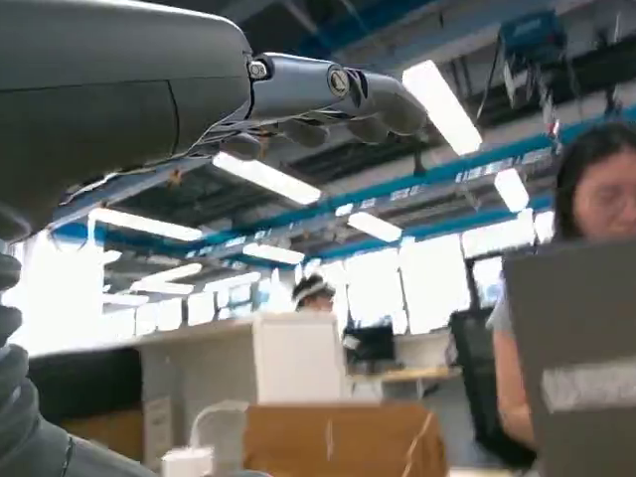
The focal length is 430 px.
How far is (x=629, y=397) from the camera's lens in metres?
0.322

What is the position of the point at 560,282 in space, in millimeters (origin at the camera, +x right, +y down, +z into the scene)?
(189, 35, 340)

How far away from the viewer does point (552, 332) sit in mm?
339

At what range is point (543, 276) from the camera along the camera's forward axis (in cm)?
34.3

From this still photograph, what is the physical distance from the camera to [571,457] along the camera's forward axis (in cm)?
33.6

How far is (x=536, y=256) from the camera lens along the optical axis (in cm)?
34.5

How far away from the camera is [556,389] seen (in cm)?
33.9

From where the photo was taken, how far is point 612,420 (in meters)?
0.326

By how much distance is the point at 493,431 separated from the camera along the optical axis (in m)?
0.972

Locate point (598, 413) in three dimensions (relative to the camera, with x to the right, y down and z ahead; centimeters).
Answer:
(21.2, 13.3, 32.9)

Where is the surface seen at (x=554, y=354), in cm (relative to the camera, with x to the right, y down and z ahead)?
(18.4, 9.0, 33.9)

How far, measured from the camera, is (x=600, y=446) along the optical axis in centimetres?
32.8
